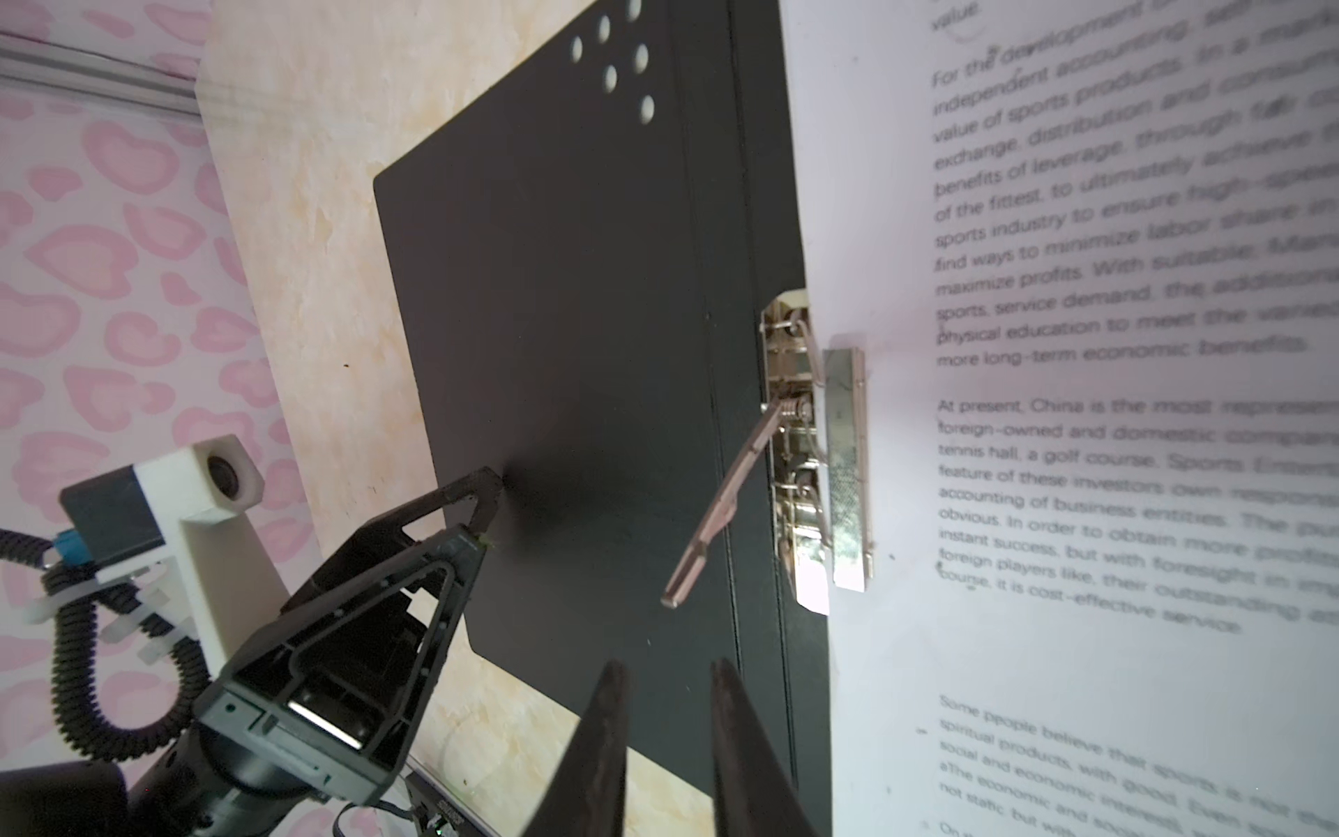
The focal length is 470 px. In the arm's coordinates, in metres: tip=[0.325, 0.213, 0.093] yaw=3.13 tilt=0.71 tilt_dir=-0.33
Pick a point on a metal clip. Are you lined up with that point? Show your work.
Metal clip: at (842, 462)
Going straight down, the gripper lands at: (812, 531)
Offset right in the image ≈ 0.008 m
Offset up in the image ≈ 0.024 m
Image right, in the arm's axes = (cos(yaw), sin(yaw)) = (cos(3.13), sin(3.13)) = (-1.000, 0.012)
Image up, in the arm's axes = (-sin(yaw), cos(yaw)) = (-0.012, -1.000)
Move = offset right * image right + offset up * image up = 0.008 * (-1.000, 0.012) + 0.024 * (-0.012, -1.000) = (-0.008, -0.024) m
Target = tip + move = (0.325, 0.213) + (-0.008, -0.024) = (0.317, 0.189) m
Length of the move = sqrt((-0.008)^2 + (-0.024)^2) = 0.025 m
Lined up (within 0.02 m)? 0.025 >= 0.02, so no
